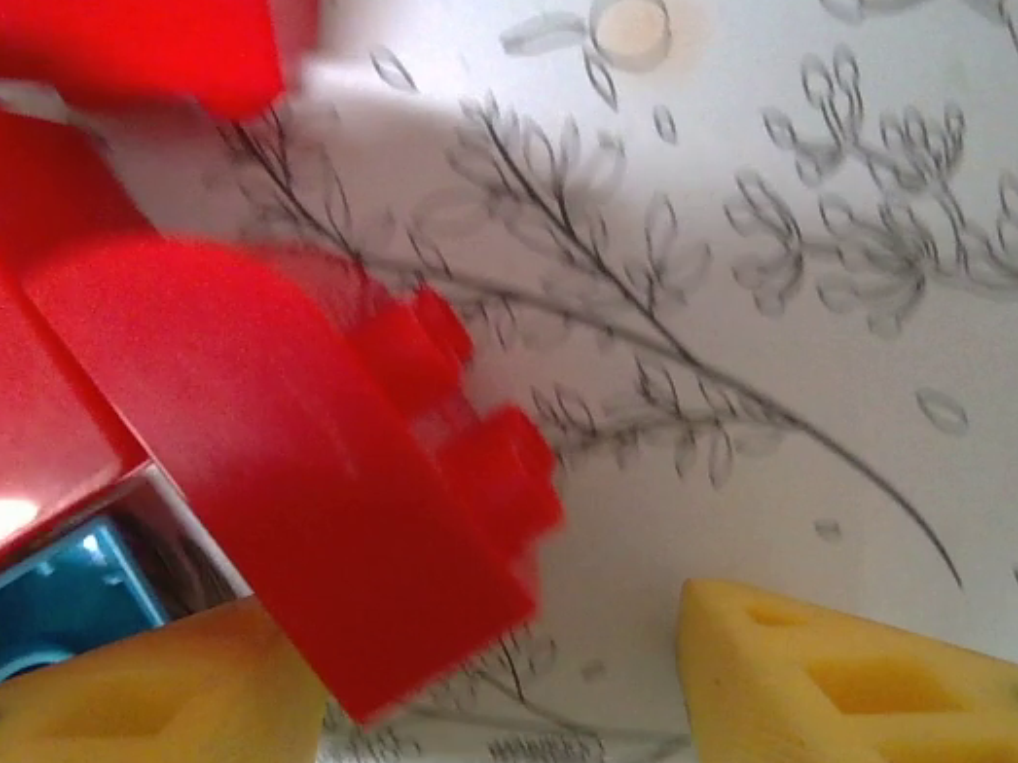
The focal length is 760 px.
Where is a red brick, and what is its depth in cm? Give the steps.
Location: (296, 448)
Endpoints: (193, 244), (494, 639)
Size in pixels = √((494 - 193)² + (639 - 244)²) = 497 px
Physical size ≈ 4.0 cm
Distance = focal length × physical size / size in pixels = 760 × 4.0 / 497 = 6.1 cm
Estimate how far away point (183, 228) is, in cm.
9.2
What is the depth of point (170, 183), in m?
0.09
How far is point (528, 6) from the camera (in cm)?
8.7
